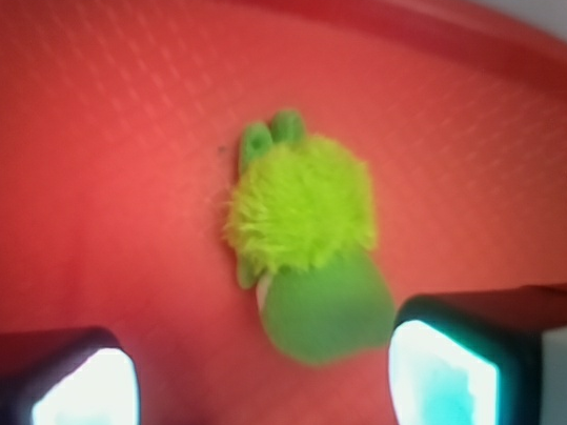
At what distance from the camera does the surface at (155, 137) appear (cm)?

Estimated at 12.1 cm.

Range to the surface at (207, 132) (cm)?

Roughly 12.5 cm.

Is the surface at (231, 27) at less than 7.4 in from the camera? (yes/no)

yes

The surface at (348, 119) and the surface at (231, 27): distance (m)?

Just about 0.057 m.

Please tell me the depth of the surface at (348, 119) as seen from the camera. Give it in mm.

The surface at (348, 119) sits about 135 mm away.

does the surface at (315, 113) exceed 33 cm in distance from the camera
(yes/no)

no

